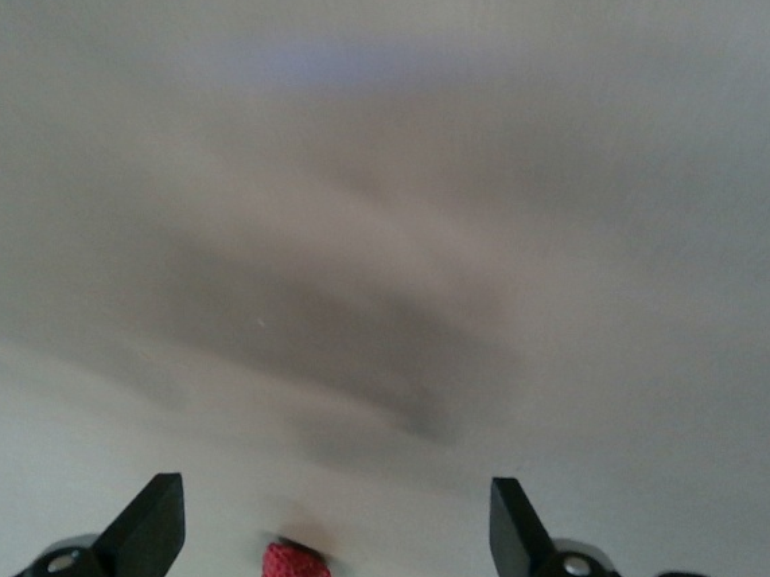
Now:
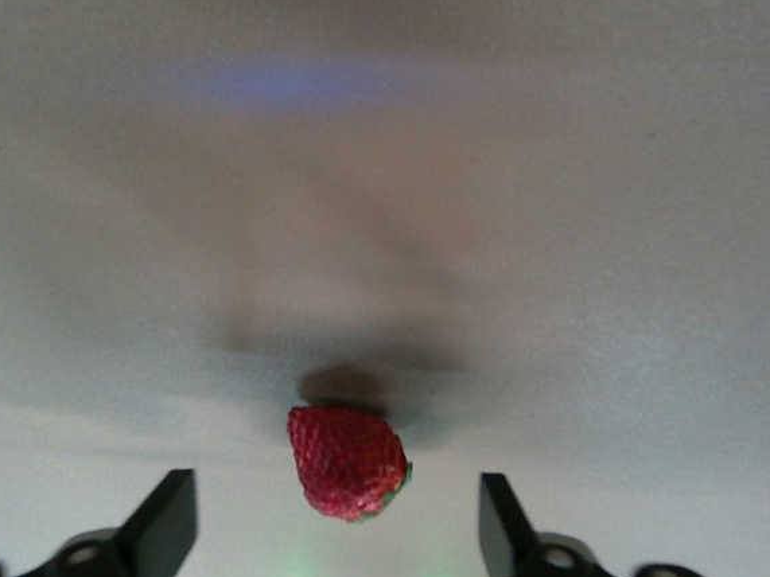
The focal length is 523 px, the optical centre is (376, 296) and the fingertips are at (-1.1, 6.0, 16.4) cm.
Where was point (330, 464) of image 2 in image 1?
out of view
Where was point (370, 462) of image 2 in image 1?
out of view
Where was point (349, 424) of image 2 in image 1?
[307, 567]
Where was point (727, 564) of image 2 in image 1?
out of view
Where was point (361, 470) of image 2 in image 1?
out of view
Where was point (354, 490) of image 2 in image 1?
out of view
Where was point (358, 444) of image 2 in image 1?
out of view
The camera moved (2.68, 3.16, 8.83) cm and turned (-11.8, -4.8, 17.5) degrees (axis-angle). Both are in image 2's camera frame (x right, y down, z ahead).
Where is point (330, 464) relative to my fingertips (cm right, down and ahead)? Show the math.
In image 1: out of view, so can't triangulate
Depth by eye ~ 14.8 cm
Right of the camera = (x - centre x) * depth / focal length = (330 - 376) * 14.8 / 523 = -1.3 cm
Down from the camera = (y - centre y) * depth / focal length = (464 - 296) * 14.8 / 523 = 4.8 cm
Offset = (right, down, depth) - fingertips = (-1.3, 4.8, 14.8) - (-1.1, 6.0, 16.4) = (-0.2, -1.2, -1.6) cm
Between the fingers? maybe
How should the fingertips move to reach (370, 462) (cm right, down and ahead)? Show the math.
In image 1: out of view, so can't triangulate
Depth by eye ~ 14.8 cm
Right of the camera = (x - centre x) * depth / focal length = (370 - 376) * 14.8 / 523 = -0.2 cm
Down from the camera = (y - centre y) * depth / focal length = (462 - 296) * 14.8 / 523 = 4.7 cm
Offset = (right, down, depth) - fingertips = (-0.2, 4.7, 14.8) - (-1.1, 6.0, 16.4) = (0.9, -1.3, -1.6) cm
Between the fingers? maybe
